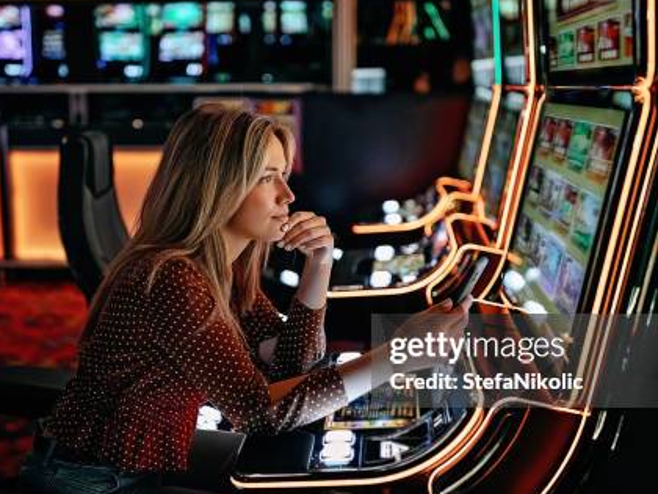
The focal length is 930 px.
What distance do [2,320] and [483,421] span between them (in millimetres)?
3537

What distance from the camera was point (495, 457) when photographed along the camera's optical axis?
150 centimetres

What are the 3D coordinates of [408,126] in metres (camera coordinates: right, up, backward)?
(0.33, 0.51, -3.97)

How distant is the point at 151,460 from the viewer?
1.36 m

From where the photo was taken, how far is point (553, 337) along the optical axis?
1.51 m

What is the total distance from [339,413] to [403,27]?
6300 millimetres

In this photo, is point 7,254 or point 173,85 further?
point 173,85

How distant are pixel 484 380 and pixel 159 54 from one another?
6.64m

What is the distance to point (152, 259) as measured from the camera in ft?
4.50

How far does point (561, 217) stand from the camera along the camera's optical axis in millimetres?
1711

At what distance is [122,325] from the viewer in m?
1.37

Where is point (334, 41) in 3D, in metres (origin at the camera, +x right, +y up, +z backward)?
(0.04, 1.58, -7.23)

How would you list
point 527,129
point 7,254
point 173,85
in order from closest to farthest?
point 527,129 < point 7,254 < point 173,85

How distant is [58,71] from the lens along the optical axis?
7.74 meters

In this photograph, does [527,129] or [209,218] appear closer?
[209,218]

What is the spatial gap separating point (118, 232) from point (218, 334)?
4.45ft

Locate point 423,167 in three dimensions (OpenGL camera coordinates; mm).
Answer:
(401, 339, -3991)

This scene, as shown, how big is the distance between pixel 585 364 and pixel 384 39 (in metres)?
6.41

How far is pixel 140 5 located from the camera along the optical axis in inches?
299

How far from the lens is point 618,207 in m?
1.32

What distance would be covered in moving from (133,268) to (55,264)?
12.8 ft

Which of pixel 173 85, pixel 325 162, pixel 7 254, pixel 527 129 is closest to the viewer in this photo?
pixel 527 129

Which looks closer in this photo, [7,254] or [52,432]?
[52,432]
